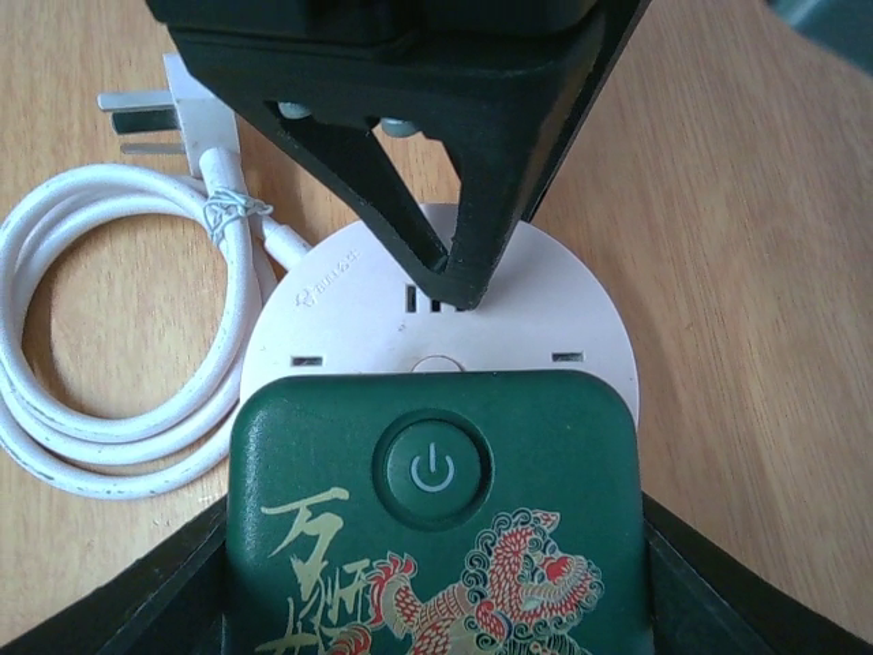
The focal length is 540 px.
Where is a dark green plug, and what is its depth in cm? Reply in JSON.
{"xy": [434, 519], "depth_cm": 6.9}
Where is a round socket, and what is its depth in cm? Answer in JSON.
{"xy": [573, 321], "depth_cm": 13.4}
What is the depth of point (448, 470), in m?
0.069
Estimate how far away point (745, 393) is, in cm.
15.9
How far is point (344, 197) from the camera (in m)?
0.112
